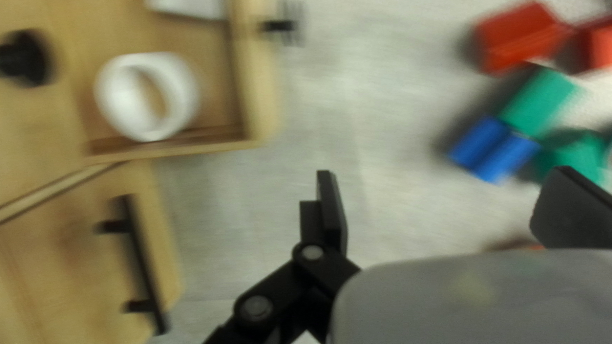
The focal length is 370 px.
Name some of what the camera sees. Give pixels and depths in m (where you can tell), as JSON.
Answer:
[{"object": "white ring", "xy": [147, 96]}, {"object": "bar handle", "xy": [141, 266], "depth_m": 0.283}, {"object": "drawer", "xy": [264, 93], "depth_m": 0.237}, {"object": "round black knob", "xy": [22, 58], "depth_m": 0.193}]

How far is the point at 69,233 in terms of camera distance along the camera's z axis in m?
0.241

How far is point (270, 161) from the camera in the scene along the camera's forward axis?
33.2cm

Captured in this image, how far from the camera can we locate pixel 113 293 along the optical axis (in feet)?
0.923

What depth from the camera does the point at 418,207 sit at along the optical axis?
320 mm

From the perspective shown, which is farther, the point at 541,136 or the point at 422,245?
the point at 422,245

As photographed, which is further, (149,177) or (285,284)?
(149,177)

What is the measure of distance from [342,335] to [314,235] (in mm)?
51

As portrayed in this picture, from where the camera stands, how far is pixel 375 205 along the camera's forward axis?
0.327m

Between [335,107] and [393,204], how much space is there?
9.9 centimetres

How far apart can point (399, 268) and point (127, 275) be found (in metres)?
0.281

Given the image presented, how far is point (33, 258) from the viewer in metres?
0.218

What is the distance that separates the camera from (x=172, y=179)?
0.356m

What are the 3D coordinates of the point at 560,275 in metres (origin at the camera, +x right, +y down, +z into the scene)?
(0.053, 0.022, 0.076)

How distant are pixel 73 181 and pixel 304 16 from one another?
0.205 m

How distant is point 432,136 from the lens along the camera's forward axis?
29.7 centimetres

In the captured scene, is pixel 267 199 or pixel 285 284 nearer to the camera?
pixel 285 284

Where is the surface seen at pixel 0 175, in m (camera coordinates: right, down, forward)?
(-0.166, 0.002, 0.197)
